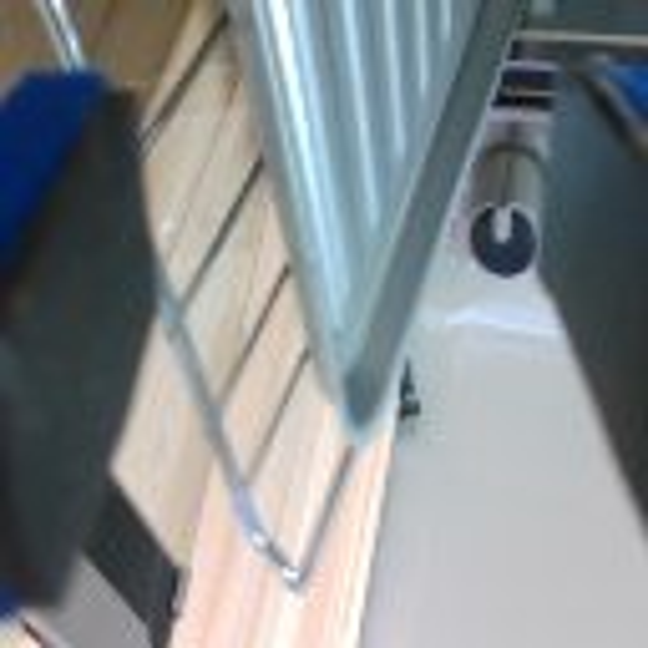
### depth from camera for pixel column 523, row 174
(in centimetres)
Roughly 28.3cm from the viewpoint.

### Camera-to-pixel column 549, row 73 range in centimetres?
Its depth is about 27.5cm.

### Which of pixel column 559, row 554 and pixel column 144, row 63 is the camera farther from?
Pixel column 559, row 554, it's more distant.

